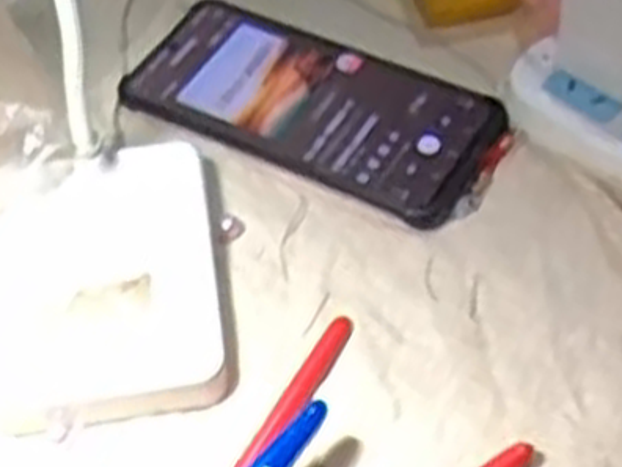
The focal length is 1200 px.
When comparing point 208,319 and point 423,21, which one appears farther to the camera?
point 423,21

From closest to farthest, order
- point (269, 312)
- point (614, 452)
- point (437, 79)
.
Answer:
point (614, 452) → point (269, 312) → point (437, 79)

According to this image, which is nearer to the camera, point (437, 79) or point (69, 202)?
point (69, 202)

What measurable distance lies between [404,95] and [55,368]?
0.638 ft

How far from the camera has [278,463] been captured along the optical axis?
0.404 metres

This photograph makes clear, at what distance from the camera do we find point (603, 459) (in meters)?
0.424

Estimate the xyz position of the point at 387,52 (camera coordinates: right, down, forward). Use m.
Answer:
(0.035, -0.083, 0.556)

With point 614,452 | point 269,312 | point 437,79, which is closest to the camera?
point 614,452

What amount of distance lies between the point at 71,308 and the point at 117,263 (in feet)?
0.080

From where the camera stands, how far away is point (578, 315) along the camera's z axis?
46.3cm

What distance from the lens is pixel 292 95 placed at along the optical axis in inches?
20.93

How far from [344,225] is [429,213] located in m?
0.036

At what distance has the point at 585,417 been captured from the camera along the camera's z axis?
0.435m

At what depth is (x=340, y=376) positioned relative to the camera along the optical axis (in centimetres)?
45.2

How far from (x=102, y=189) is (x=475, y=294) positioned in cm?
15.3

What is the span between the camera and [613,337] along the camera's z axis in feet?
1.505

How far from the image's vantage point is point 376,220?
498 millimetres

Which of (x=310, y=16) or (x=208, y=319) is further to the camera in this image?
(x=310, y=16)

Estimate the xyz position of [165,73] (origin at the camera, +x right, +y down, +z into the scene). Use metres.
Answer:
(-0.065, -0.072, 0.544)

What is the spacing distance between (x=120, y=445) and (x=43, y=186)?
11.9 centimetres

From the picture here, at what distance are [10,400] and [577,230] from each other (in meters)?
0.232

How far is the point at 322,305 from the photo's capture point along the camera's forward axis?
0.472 metres

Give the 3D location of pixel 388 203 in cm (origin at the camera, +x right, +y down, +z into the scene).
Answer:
(3.2, -1.2, 49.4)
